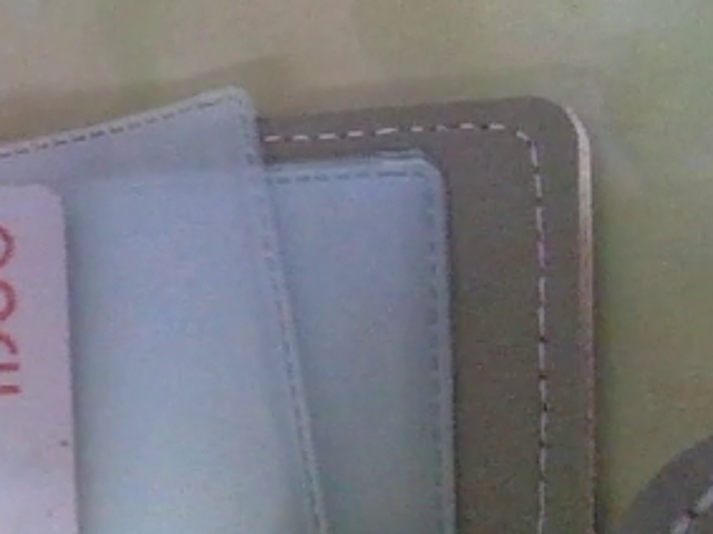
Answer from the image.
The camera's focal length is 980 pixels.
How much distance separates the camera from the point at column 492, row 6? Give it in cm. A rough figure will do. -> around 9 cm
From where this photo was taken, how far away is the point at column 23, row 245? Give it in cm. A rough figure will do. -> around 10 cm
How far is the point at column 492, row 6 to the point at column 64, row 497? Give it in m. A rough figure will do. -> around 0.07 m
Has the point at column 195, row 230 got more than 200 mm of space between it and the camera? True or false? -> false
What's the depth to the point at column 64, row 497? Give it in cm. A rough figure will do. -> around 10 cm
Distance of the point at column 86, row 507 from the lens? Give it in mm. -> around 100 mm
